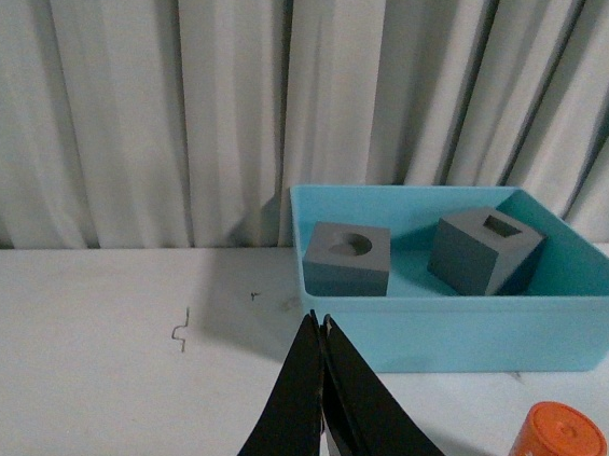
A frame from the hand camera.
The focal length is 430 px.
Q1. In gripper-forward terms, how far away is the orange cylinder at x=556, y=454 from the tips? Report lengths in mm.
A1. roughly 85 mm

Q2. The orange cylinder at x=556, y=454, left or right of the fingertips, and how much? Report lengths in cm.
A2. right 17.3 cm

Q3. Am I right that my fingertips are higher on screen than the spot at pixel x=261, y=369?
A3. yes

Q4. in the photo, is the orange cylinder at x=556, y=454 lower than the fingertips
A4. yes

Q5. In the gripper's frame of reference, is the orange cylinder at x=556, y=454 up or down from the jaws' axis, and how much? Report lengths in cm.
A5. down 19.0 cm

